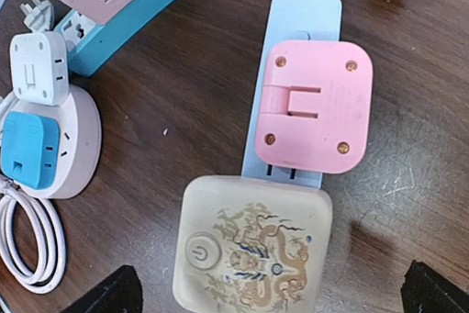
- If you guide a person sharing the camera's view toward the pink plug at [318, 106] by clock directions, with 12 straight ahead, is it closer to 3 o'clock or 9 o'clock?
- 3 o'clock
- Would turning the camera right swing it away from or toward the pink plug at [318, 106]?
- toward
